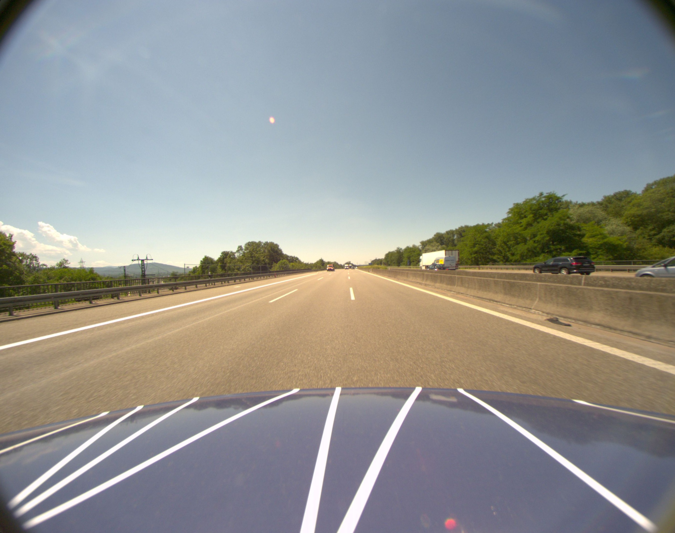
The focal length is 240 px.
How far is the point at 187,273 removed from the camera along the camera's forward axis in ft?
63.6

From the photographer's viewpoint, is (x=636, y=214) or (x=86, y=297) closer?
(x=86, y=297)

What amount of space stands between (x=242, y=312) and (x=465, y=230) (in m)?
65.3

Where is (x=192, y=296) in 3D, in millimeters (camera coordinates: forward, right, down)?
(15130, -9312, 1728)

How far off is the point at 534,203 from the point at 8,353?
2327 inches

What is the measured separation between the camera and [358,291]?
15.1 m

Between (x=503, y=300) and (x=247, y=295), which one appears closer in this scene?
(x=503, y=300)

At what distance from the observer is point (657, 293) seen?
21.9 feet

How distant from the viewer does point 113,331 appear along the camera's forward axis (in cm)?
679

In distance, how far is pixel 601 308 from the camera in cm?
512

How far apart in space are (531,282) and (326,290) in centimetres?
1131

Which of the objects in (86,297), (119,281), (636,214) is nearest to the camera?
(86,297)

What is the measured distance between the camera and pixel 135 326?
7347mm

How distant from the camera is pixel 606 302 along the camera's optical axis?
503 centimetres

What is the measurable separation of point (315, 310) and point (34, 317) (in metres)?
10.4

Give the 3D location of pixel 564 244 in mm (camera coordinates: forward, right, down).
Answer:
(37405, 35686, -3914)

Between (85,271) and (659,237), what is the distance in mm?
123378

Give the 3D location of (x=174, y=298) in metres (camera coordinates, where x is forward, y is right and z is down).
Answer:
(14.22, -9.88, 1.76)

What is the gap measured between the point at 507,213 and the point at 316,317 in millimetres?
58569

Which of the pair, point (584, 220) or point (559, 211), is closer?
point (559, 211)

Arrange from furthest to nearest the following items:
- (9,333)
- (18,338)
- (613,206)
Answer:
(613,206) → (9,333) → (18,338)

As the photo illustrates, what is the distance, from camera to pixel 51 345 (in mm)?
5575

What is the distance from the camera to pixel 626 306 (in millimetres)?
4666
